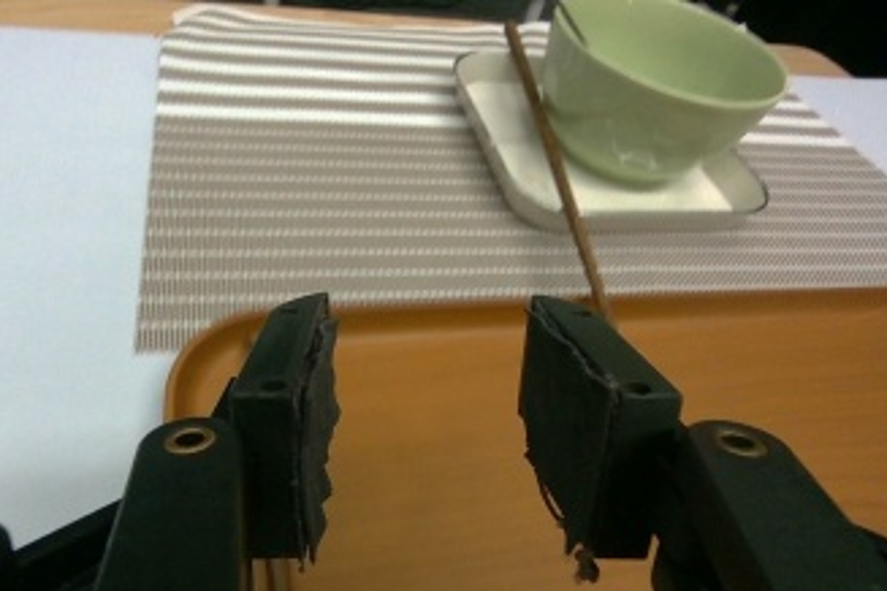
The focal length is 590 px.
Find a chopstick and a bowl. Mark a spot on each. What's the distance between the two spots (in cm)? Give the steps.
Chopstick: pixel (552, 150), depth ≈ 29.1 cm
Bowl: pixel (687, 69), depth ≈ 33.8 cm
Offset in the image plane ≈ 11.2 cm
Depth offset = 33.8 − 29.1 = 4.7 cm
Total distance = √(offset in the image plane² + depth offset²) = √(11.2² + 4.7²) = 12.1 cm
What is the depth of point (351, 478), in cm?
19.0
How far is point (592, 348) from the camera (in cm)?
8.4
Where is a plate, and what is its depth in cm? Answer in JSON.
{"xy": [698, 207], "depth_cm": 32.1}
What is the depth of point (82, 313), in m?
0.218
